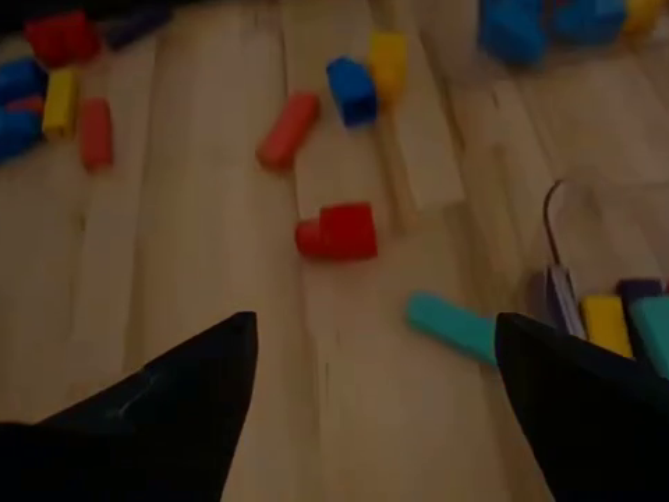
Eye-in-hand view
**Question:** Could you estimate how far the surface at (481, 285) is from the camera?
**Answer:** 12.9 in.

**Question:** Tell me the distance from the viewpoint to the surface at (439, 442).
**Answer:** 11.2 in.

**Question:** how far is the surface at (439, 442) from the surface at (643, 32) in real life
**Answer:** 16.4 in.

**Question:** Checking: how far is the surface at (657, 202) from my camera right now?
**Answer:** 13.4 in.

